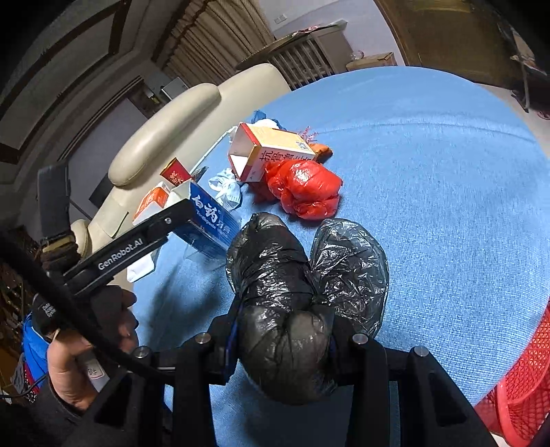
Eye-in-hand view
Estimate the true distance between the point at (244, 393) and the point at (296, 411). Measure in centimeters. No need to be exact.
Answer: Around 5 centimeters.
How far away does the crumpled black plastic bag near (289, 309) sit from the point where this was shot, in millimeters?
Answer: I'd say 94 millimeters.
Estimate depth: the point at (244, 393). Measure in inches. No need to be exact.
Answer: 5 inches, roughly.
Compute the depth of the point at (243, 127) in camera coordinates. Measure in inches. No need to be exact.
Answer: Somewhere near 8 inches.
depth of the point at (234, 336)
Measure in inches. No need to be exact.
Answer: The depth is 3 inches.
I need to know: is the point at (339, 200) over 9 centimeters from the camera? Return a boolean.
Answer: True
